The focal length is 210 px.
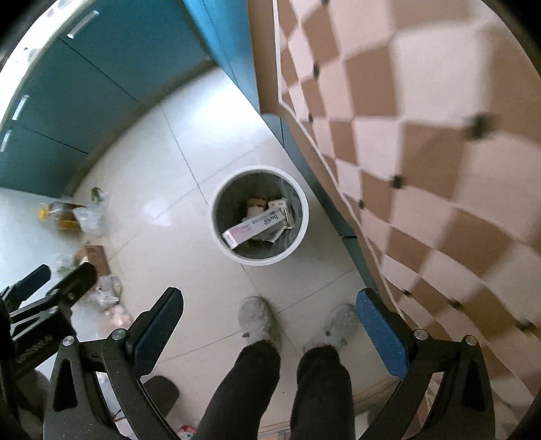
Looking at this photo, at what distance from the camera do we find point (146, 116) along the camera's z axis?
842 millimetres

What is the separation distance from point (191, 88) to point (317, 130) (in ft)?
3.163

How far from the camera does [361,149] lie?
0.161 m

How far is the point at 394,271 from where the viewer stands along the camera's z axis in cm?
21.0

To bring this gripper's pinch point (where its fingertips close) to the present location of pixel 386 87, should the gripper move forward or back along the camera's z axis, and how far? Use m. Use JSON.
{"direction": "back", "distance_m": 0.039}

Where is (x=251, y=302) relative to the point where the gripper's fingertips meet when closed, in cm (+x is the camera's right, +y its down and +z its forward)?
(-7.3, 23.6, 58.3)

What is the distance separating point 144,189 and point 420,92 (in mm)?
1004

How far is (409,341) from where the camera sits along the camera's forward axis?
0.191 ft

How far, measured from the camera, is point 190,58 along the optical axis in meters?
0.679

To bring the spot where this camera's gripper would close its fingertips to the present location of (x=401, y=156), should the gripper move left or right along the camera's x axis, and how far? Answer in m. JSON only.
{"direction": "right", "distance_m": 0.089}

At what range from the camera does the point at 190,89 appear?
823 mm

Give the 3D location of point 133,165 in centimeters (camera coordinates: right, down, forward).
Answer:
(-69.2, -31.0, 83.3)

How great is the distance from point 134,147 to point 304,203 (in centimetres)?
93.1

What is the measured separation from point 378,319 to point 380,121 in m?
0.125

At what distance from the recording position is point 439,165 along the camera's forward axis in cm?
8.8

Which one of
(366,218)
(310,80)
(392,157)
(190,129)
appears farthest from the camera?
(190,129)

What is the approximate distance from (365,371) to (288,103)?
1.007 m

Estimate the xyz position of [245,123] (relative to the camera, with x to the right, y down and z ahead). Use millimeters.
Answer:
(-106, -431, 784)

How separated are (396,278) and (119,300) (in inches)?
44.64

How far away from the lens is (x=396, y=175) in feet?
0.440

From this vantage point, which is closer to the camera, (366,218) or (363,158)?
(363,158)

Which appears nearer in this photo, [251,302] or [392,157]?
[392,157]

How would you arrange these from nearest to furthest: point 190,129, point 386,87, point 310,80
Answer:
point 386,87 → point 310,80 → point 190,129

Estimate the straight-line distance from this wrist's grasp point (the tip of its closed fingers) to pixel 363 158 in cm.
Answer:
13.2

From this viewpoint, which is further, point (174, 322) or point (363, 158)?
point (363, 158)

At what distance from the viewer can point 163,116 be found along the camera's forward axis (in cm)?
82.9

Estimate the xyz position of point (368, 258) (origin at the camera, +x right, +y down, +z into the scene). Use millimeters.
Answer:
(141, 45, 276)
